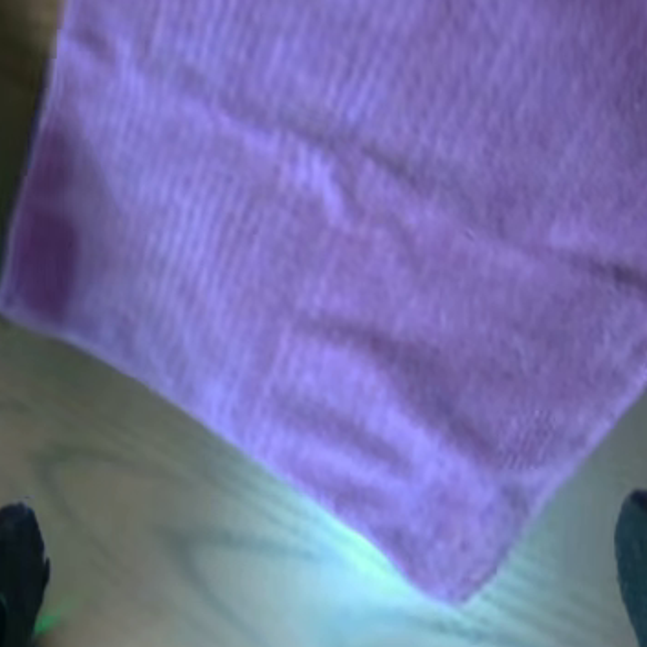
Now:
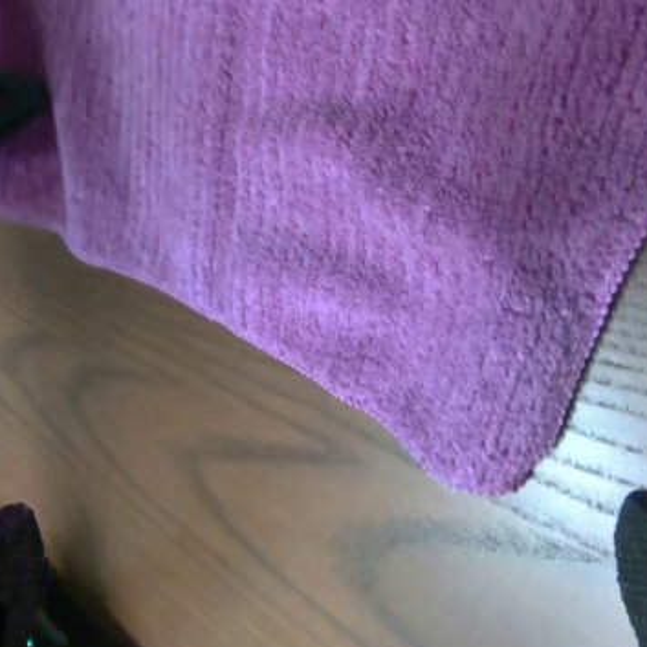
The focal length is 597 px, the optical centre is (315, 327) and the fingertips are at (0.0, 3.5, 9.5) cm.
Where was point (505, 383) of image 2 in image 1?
[478, 545]
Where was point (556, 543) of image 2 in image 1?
[484, 632]
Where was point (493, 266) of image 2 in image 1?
[486, 482]
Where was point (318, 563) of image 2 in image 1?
[298, 634]
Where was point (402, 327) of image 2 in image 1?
[401, 489]
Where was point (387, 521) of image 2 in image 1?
[367, 610]
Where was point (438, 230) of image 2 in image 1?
[450, 448]
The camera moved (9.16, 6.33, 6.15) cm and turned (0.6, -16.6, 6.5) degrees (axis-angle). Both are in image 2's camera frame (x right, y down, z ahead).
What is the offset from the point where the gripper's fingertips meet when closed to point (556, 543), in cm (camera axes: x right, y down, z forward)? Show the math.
Same point in image 1: (484, 632)
Lens distortion: small
Without the rotation = (484, 632) rotated by (-0.6, 16.6, -6.5) degrees = (737, 651)
Disparity in x = 737 - 556 = 181 px
Pixels from centre = 737 - 315 = 422 px
Depth = (focal length * move right - pixels from centre * move ahead) / disparity = (597 * 9.16 - 422 * 6.15) / 181 = (5468.52 - 2595.3) / 181 = 2873.22 / 181 = 15.9 cm
Right of the camera = (x - centre x) * depth / focal length = (556 - 315) * 15.9 / 597 = 6.4 cm
Down from the camera = (y - centre y) * depth / focal length = (543 - 327) * 15.9 / 597 = 5.8 cm
Offset = (right, down, depth) - fingertips = (6.4, 5.8, 15.9) - (0.0, 3.5, 9.5) = (6.4, 2.3, 6.4) cm
Between the fingers? no
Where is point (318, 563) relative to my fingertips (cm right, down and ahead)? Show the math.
Same point in image 1: (298, 634)
Lens distortion: small
Without the rotation = (298, 634) rotated by (-0.6, 16.6, -6.5) degrees = (512, 645)
Disparity in x = 512 - 318 = 194 px
Pixels from centre = 512 - 315 = 197 px
Depth = (focal length * move right - pixels from centre * move ahead) / disparity = (597 * 9.16 - 197 * 6.15) / 194 = (5468.52 - 1211.55) / 194 = 4256.97 / 194 = 21.9 cm
Right of the camera = (x - centre x) * depth / focal length = (318 - 315) * 21.9 / 597 = 0.1 cm
Down from the camera = (y - centre y) * depth / focal length = (563 - 327) * 21.9 / 597 = 8.7 cm
Offset = (right, down, depth) - fingertips = (0.1, 8.7, 21.9) - (0.0, 3.5, 9.5) = (0.1, 5.2, 12.4) cm
Between the fingers? no
